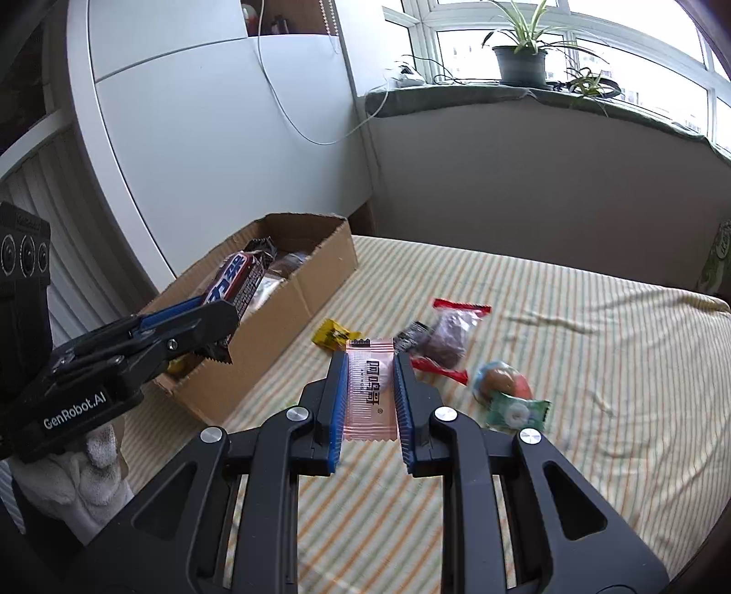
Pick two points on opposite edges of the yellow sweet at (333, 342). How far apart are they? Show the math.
Real size: about 2.9 cm
Edges: (329, 353), (342, 325)
Size in the image = sqrt((342 - 329)^2 + (353 - 325)^2) = 31 px
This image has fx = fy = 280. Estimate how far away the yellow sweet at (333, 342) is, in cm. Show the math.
Depth = focal length * real size / size in the image = 280 * 2.9 / 31 = 26.2 cm
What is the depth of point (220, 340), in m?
0.125
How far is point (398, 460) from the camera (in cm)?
16.7
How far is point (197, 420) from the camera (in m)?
0.209
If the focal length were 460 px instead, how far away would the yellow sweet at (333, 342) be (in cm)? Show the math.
Depth = focal length * real size / size in the image = 460 * 2.9 / 31 = 43.0 cm
